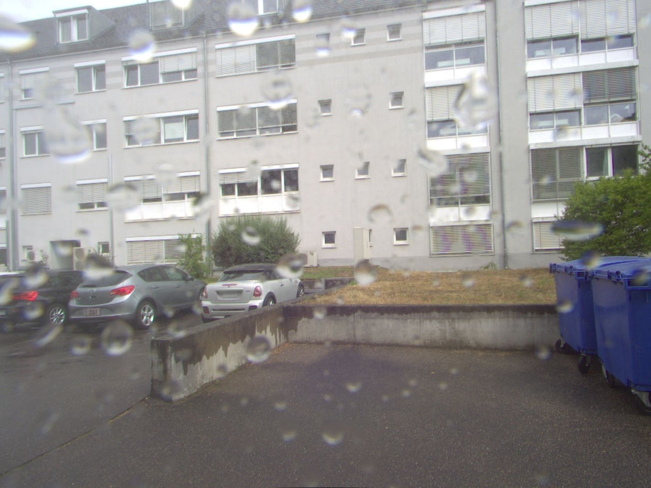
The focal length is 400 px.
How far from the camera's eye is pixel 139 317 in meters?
9.12

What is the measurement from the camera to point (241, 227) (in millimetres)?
15082

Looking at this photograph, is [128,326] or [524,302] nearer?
[524,302]

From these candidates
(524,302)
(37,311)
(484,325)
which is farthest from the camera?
(37,311)

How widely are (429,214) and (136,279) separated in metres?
13.1

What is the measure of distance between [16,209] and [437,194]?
2257 centimetres

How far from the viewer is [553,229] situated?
1462 cm

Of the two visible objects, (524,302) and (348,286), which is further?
(348,286)

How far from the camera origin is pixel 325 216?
19.1 meters

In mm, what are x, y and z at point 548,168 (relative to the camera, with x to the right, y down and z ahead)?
(9684, -3164, 17481)

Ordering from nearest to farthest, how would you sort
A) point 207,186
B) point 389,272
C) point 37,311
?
point 37,311 < point 389,272 < point 207,186

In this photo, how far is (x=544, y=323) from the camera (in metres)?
5.86

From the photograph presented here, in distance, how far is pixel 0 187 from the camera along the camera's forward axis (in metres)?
22.3

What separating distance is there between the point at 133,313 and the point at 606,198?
14.3 meters

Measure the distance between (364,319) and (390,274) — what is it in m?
8.66

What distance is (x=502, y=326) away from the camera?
5.99 meters

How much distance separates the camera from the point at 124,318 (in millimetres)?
8834

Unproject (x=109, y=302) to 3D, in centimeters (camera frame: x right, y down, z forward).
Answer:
(-480, 125, 880)

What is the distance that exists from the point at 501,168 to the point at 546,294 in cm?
1141

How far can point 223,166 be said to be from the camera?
20098mm

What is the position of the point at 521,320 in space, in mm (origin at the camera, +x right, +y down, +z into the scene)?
(2915, 1091, 5961)

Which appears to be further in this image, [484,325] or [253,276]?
[253,276]

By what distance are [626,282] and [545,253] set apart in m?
15.6
